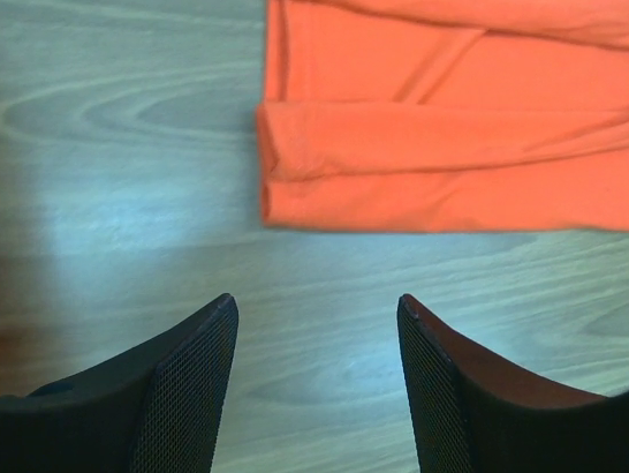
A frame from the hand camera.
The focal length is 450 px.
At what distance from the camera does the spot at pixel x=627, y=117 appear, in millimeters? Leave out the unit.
291
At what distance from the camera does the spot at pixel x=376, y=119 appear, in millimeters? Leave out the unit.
236
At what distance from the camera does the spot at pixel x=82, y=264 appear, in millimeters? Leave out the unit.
215
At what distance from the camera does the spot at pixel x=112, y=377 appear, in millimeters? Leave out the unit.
81
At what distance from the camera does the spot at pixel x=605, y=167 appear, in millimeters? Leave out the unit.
284
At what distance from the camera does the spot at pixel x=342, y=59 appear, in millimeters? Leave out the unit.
244
